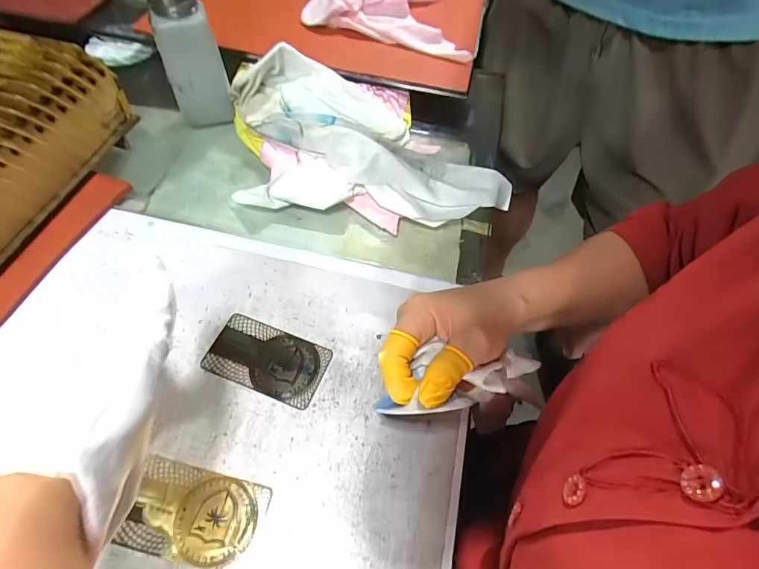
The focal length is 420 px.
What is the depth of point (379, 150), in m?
0.39
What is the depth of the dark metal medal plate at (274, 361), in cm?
30.9
